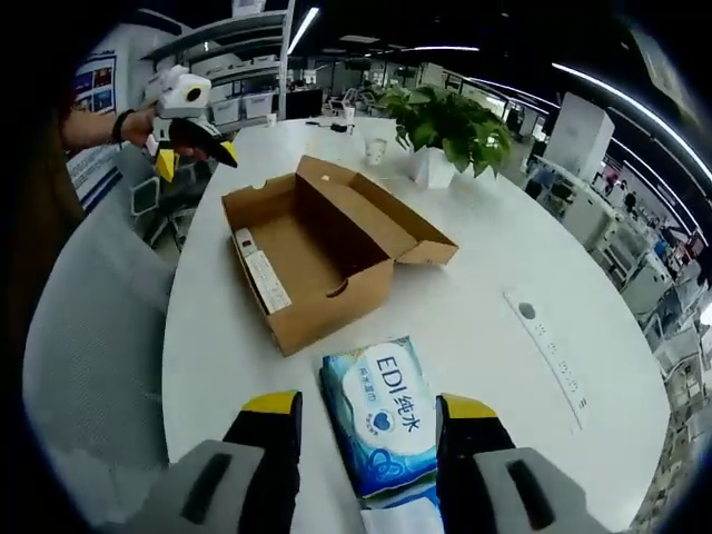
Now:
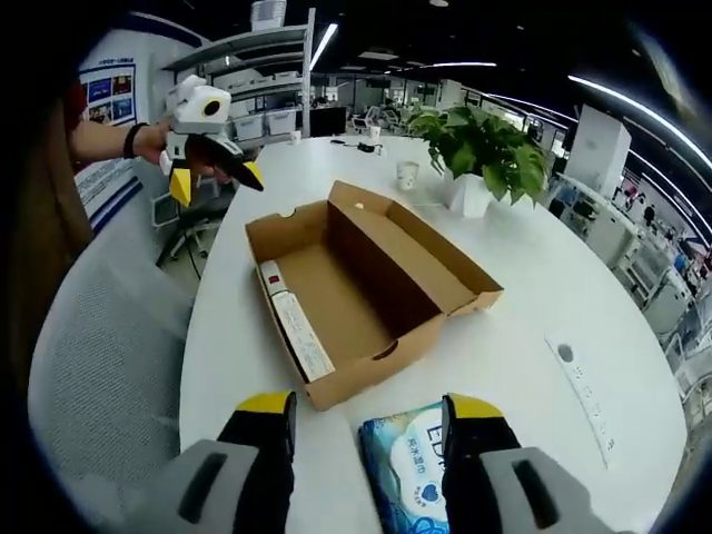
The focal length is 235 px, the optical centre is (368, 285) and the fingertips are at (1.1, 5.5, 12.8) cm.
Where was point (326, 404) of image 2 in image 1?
[291, 346]
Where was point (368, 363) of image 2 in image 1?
[323, 300]
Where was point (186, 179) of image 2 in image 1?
[170, 159]
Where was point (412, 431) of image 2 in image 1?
[363, 361]
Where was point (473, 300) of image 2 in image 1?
[417, 246]
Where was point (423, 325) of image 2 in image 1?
[372, 268]
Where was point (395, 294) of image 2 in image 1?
[352, 249]
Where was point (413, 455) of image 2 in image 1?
[364, 383]
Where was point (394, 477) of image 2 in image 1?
[348, 406]
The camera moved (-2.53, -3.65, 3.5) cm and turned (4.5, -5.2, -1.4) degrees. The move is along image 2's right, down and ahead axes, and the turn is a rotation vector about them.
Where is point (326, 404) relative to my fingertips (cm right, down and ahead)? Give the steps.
In image 1: (291, 346)
Lens distortion: too large to triangulate
Depth by eye ≈ 21.8 cm
Right of the camera ≈ -4.4 cm
Down from the camera ≈ 12.2 cm
From the fingertips = (right, down, depth) − fingertips = (-4.4, 12.2, 21.8) − (1.1, 5.5, 12.8) = (-5.5, 6.7, 9.0) cm
Between the fingers? no
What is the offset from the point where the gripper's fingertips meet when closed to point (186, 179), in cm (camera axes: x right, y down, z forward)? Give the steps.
In image 1: (170, 159)
Lens distortion: too large to triangulate
Depth by eye ≈ 16.6 cm
Right of the camera ≈ -18.5 cm
Down from the camera ≈ -10.8 cm
From the fingertips = (right, down, depth) − fingertips = (-18.5, -10.8, 16.6) − (1.1, 5.5, 12.8) = (-19.6, -16.3, 3.8) cm
Between the fingers? no
